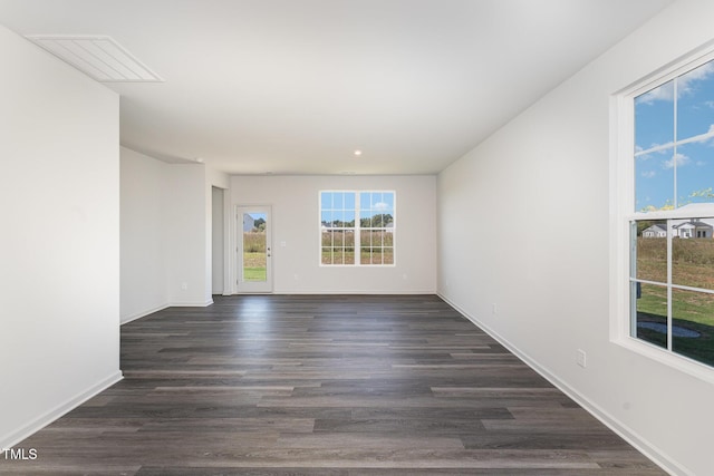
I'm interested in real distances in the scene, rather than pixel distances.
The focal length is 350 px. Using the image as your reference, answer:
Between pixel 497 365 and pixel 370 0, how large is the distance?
3.32 metres

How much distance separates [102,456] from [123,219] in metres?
4.04

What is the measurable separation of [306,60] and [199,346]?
11.2ft

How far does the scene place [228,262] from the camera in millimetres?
7562

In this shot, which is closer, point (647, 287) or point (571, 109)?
point (647, 287)

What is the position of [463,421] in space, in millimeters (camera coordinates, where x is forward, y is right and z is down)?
(2469, 747, 1291)

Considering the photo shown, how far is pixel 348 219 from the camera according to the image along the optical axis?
7.89m

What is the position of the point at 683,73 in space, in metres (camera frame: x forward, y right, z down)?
(1.99, 1.84, -0.93)

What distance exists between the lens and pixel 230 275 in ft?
25.0

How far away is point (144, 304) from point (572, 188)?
6180 mm

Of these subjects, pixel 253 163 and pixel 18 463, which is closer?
pixel 18 463

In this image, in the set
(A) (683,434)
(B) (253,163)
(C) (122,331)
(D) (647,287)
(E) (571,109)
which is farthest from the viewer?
(B) (253,163)

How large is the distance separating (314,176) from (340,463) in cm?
634

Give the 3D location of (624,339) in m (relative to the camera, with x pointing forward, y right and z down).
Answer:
(2.38, 1.81, 0.69)

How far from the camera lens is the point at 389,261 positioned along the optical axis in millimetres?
7863

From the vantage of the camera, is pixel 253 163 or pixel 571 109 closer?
pixel 571 109

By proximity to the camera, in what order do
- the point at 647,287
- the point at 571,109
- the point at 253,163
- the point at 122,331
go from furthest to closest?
the point at 253,163 → the point at 122,331 → the point at 571,109 → the point at 647,287

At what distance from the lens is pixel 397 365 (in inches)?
140

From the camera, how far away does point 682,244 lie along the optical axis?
78.8 inches

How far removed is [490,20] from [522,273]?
2.53 m

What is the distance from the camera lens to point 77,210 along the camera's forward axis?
271cm

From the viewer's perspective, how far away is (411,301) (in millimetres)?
6930

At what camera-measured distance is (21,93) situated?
2.29m
